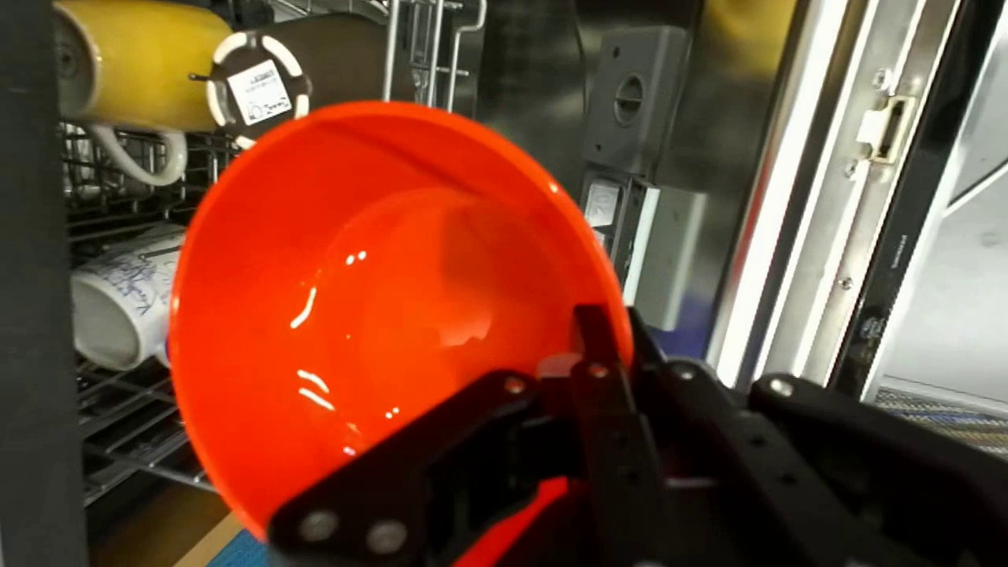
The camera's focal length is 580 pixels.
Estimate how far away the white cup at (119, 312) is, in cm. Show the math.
Physical size ≈ 9.1 cm
Endpoints: (112, 368), (129, 244)
Apparent size = √((129 - 112)² + (368 - 244)²) = 125 px
Depth = focal length × physical size / apparent size = 580 × 9.1 / 125 = 42.2 cm
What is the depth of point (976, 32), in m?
0.277
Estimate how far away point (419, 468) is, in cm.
9.4
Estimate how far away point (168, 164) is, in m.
0.408
